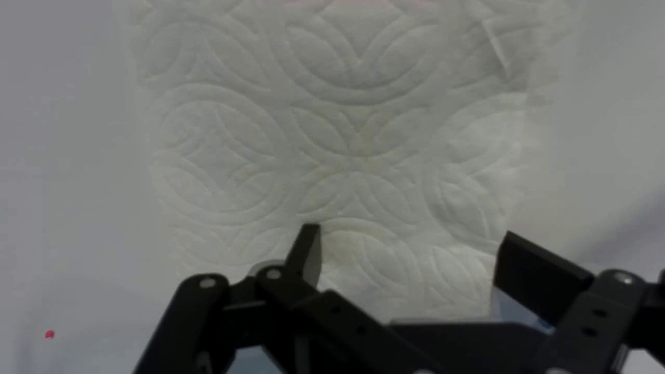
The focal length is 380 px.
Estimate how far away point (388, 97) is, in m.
0.13
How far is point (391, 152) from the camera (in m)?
0.14
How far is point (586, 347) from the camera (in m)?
0.08
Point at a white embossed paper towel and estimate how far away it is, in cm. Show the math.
Position in the image: (358, 140)
Endpoints: (151, 160), (520, 160)
Size in pixels = 520 - 151 = 369 px
Real size: about 14.3 cm
Distance from the camera = focal length * real size / size in pixels = 380 * 14.3 / 369 = 14.7 cm
